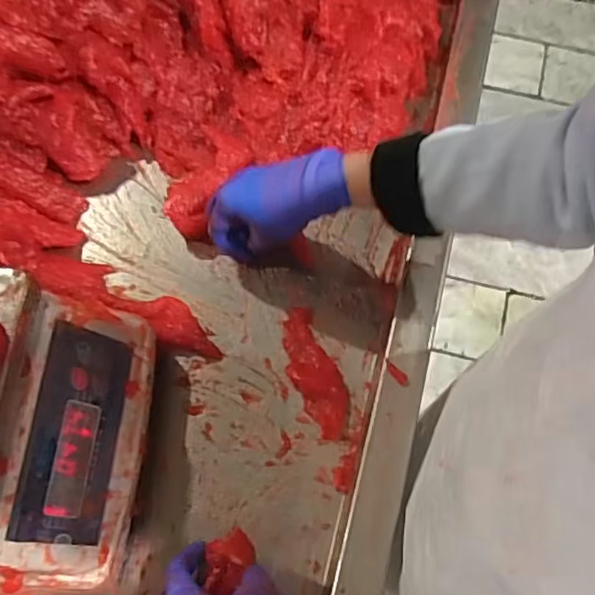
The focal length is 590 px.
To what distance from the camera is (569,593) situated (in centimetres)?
20.5

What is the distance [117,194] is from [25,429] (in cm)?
29.6

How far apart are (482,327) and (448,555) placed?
1151mm

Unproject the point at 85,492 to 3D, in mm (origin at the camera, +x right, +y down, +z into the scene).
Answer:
(-164, 153, 450)

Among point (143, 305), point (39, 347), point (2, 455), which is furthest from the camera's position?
point (143, 305)

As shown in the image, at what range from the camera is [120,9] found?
631 mm

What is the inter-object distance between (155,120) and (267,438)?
0.36 meters

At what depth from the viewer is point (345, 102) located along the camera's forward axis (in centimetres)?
62.6

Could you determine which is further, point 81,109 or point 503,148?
point 81,109

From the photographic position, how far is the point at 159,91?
650mm

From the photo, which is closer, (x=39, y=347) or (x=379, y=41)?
(x=39, y=347)

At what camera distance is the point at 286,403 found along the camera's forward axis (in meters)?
0.54

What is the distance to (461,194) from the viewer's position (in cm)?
43.2

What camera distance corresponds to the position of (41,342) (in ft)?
1.46

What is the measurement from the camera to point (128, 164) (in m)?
0.65

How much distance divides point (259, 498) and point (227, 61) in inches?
17.52

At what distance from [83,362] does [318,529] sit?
240 millimetres

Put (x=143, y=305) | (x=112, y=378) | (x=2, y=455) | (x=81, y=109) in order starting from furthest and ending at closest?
1. (x=81, y=109)
2. (x=143, y=305)
3. (x=112, y=378)
4. (x=2, y=455)

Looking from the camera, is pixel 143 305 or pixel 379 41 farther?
pixel 379 41

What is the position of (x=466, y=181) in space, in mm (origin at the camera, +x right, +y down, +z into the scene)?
(121, -80, 427)

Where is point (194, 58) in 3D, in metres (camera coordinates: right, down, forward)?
(-0.108, -0.250, 0.664)

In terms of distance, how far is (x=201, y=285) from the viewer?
1.953ft

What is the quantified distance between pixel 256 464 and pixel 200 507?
6.1cm
